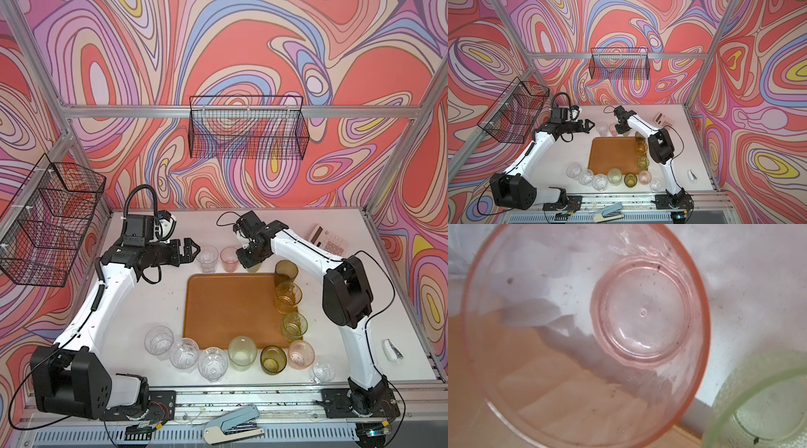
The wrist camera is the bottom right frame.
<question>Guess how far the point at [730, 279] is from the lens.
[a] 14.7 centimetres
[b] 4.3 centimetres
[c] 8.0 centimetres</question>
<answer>a</answer>
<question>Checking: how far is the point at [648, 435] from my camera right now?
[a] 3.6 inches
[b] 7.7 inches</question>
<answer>a</answer>
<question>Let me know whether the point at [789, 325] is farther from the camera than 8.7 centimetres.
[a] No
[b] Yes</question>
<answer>b</answer>
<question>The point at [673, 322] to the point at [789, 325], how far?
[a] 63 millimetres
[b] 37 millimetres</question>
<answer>a</answer>
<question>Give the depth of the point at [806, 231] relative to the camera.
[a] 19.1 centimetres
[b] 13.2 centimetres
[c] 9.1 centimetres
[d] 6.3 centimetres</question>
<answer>b</answer>
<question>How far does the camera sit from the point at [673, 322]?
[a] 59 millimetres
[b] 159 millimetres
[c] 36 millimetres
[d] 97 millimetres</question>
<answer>b</answer>
